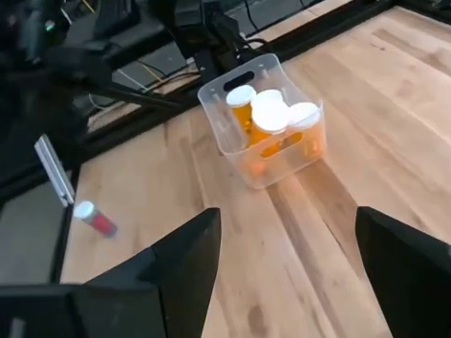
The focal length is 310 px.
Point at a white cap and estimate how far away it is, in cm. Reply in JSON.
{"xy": [241, 95], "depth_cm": 46.4}
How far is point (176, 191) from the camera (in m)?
0.477
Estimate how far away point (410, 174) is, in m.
0.362
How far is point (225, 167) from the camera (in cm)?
47.6
